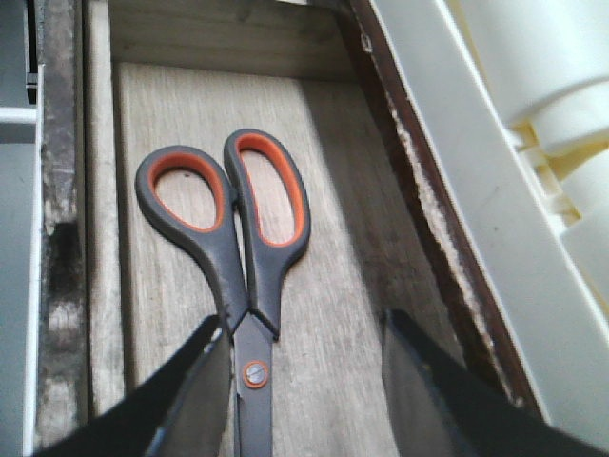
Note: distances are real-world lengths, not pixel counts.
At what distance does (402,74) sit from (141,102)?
13.2cm

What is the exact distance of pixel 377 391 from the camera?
0.663ft

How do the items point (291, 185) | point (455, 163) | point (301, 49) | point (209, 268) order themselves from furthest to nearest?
point (301, 49), point (291, 185), point (209, 268), point (455, 163)

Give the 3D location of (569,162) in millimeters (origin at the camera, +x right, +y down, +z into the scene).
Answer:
(70, -15, 126)

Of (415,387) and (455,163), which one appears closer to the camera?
(415,387)

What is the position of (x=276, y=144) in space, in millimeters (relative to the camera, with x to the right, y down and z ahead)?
(-16, -38, 237)

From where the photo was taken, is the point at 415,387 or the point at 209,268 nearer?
the point at 415,387

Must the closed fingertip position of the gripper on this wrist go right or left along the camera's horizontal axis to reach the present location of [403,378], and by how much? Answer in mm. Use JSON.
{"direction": "right", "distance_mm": 18}

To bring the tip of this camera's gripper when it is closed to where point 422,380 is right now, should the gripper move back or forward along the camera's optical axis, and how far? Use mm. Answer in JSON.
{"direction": "back", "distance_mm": 36}

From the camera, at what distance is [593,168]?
119 mm

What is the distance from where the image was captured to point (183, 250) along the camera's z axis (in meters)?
0.202

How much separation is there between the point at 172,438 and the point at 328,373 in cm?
13.8

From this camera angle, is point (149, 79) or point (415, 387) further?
point (149, 79)

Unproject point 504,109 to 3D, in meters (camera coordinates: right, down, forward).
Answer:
(0.057, -0.032, 0.137)

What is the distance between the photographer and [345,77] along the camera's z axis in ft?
0.950

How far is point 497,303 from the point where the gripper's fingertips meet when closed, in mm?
60

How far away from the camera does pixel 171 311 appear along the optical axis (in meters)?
0.187

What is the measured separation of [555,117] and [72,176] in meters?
0.134

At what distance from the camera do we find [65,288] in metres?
0.131

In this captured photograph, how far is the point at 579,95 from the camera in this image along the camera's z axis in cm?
12.3

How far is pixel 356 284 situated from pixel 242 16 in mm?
145

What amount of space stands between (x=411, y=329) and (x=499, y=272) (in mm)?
51

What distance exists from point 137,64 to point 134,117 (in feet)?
0.116

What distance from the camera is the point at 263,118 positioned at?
0.256 meters

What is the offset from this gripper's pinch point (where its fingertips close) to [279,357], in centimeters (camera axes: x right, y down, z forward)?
(-1.3, 2.6, 7.6)

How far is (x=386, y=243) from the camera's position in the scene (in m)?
0.244

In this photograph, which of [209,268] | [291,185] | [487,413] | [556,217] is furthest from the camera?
[291,185]
